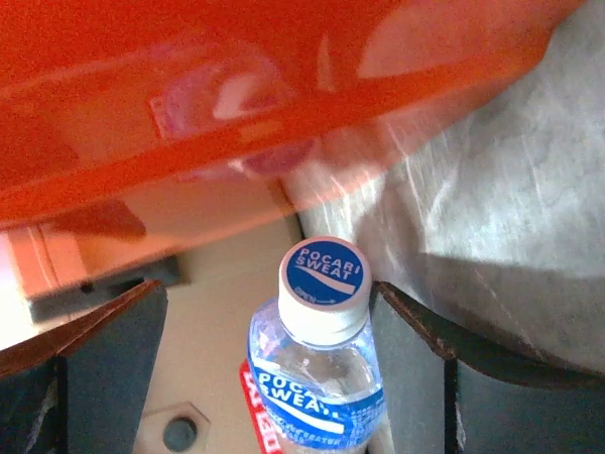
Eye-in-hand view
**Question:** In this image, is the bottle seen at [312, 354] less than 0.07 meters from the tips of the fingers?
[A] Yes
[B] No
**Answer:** A

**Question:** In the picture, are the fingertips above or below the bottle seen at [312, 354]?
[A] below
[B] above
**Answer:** B

